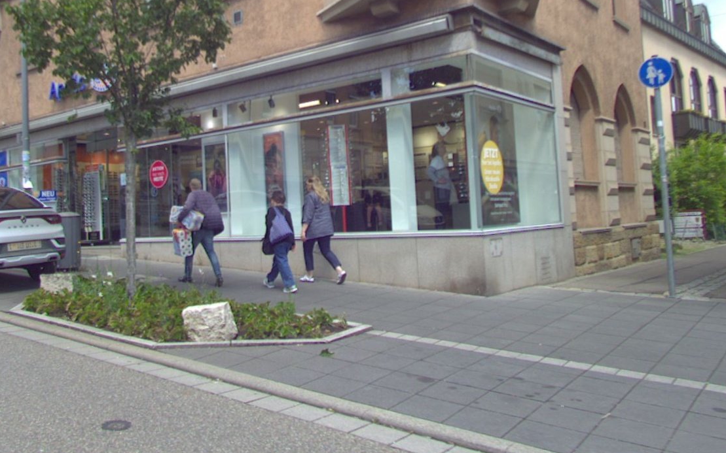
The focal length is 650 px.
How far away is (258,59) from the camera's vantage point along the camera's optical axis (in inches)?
436

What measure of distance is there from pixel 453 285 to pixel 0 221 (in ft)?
21.3

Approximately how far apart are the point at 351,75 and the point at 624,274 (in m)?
6.45

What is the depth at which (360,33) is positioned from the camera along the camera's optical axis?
993cm

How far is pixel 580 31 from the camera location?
43.6 ft

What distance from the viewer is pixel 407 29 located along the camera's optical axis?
9378 mm

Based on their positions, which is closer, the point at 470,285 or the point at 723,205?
the point at 470,285

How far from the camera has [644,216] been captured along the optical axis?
16.6 metres

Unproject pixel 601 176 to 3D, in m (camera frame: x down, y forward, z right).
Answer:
(-1.04, 14.21, 4.83)

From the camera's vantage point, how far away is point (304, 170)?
1173 centimetres

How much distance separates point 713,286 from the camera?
1096 cm

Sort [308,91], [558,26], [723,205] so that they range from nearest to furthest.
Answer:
1. [308,91]
2. [558,26]
3. [723,205]

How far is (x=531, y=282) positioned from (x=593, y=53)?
5959 millimetres

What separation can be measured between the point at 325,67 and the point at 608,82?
7.14 metres

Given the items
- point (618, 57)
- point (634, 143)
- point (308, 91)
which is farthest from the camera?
point (634, 143)

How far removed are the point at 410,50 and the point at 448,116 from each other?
6233mm

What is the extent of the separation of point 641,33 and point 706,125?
51.5 ft

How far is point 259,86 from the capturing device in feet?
37.1

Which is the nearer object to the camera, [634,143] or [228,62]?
[228,62]

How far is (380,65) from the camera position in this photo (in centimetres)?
995

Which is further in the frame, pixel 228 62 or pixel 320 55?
pixel 228 62

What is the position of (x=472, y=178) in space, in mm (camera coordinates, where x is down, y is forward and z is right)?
(-729, 10415, 1668)

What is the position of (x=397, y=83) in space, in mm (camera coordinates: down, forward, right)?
(-2581, 12114, 606)
